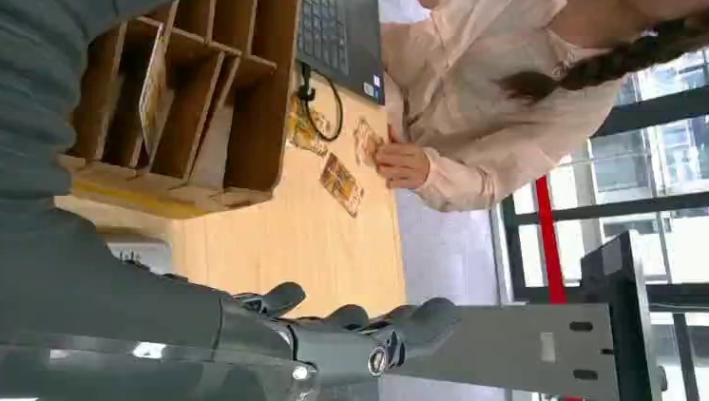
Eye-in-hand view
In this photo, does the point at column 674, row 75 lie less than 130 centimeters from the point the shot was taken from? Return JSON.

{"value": false}

